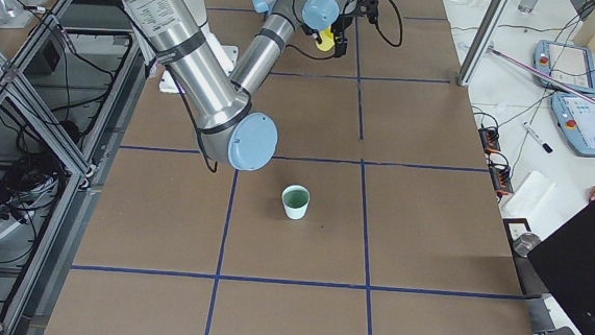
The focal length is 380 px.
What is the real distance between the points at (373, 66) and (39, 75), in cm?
220.0
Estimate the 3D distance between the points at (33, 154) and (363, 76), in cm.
184.3
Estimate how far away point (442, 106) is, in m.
1.389
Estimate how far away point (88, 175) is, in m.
2.166
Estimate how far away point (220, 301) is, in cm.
98.8
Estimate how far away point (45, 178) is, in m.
2.021
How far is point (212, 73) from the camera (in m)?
0.697
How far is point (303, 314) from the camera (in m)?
0.969
